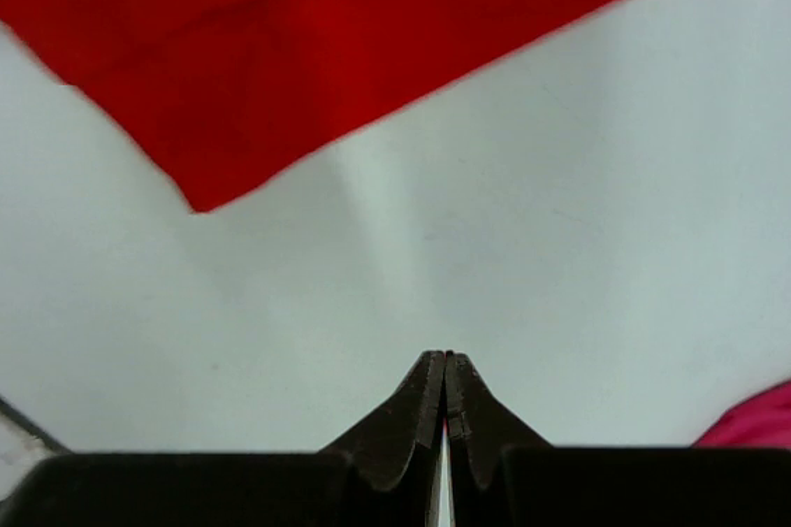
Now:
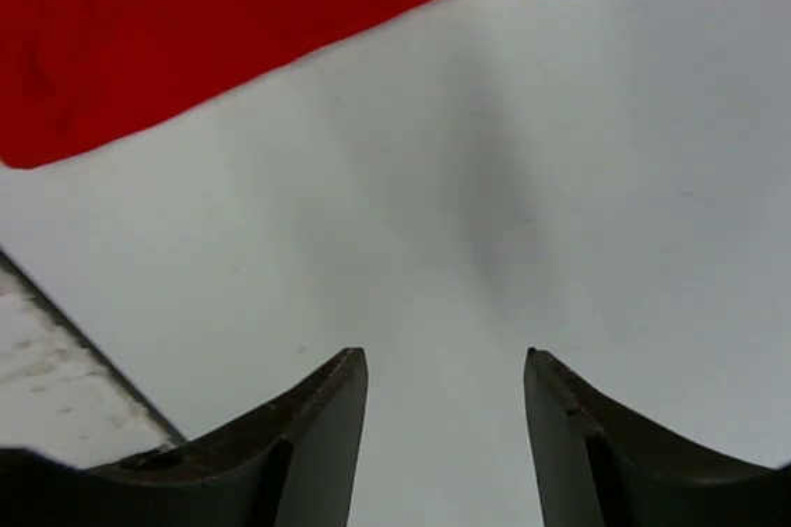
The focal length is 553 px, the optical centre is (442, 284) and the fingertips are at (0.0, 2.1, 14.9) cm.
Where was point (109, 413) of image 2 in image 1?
[2, 451]
